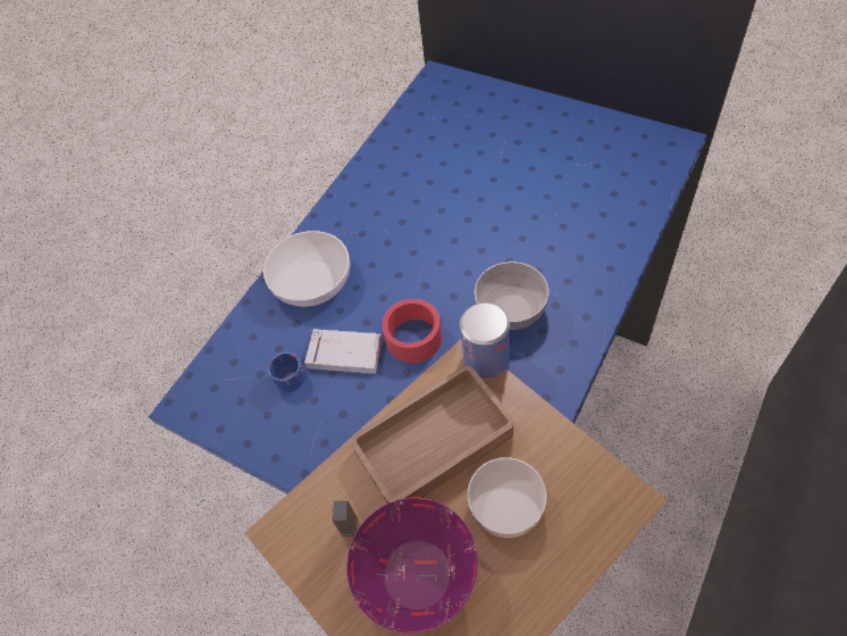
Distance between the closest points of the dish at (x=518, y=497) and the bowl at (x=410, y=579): 2.8 centimetres
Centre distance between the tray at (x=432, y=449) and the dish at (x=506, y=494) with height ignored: 14.3 centimetres
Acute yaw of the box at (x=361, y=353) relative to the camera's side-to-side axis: 8 deg
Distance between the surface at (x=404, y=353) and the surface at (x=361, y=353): 7.2 centimetres
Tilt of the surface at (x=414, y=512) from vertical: 29 deg
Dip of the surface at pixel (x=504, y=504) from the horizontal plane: 0 deg
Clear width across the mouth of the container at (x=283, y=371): 4.7 centimetres
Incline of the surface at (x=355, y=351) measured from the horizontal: 0 deg
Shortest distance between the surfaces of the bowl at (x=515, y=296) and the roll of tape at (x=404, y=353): 6.4 centimetres
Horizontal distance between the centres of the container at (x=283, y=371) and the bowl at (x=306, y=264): 19.6 centimetres
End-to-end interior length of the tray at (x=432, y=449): 20.2 centimetres
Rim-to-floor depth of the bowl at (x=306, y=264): 4.8 centimetres
